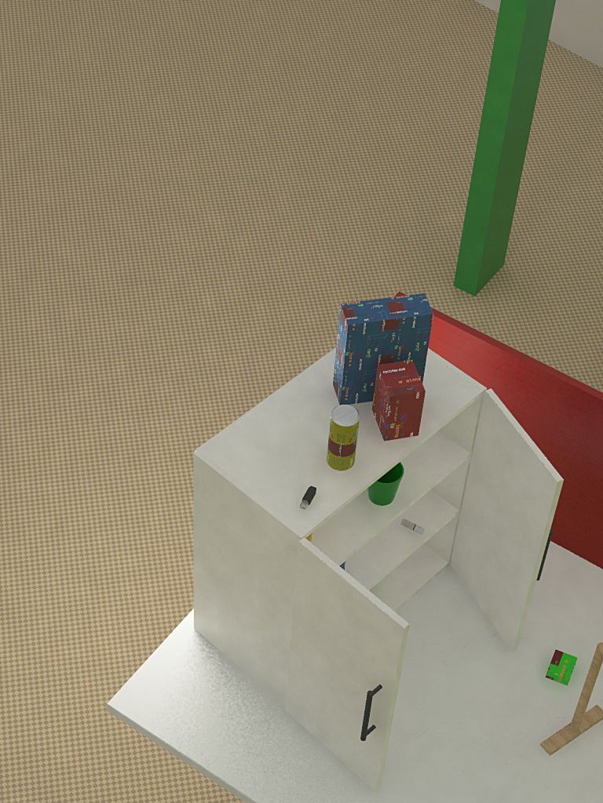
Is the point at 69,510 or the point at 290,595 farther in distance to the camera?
the point at 69,510

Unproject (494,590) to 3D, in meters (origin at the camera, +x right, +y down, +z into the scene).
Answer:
(0.411, 0.404, 3.356)

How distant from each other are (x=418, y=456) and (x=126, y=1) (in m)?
3.43

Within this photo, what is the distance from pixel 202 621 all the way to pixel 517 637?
667 mm

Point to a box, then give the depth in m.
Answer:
[398,400], 2.915 m

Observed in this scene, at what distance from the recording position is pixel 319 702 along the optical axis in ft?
10.21

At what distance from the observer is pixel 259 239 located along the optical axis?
17.042ft

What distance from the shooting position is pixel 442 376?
311.7 centimetres

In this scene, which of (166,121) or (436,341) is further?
(166,121)

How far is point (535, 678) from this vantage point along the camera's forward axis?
333.4cm

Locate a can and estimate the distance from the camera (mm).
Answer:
[342,437], 2865 mm

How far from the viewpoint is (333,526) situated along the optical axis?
10.135ft

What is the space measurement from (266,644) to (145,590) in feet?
3.65

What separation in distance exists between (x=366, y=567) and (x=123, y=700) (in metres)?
0.57

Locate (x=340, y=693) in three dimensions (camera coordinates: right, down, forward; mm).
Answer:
(75, 561, 3021)

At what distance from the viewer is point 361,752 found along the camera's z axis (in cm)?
308.8

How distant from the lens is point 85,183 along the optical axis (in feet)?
17.53

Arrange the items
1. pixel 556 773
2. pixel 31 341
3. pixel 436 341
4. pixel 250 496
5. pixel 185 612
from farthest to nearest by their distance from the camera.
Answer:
pixel 31 341 > pixel 185 612 > pixel 436 341 > pixel 556 773 > pixel 250 496

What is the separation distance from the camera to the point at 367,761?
309.0cm
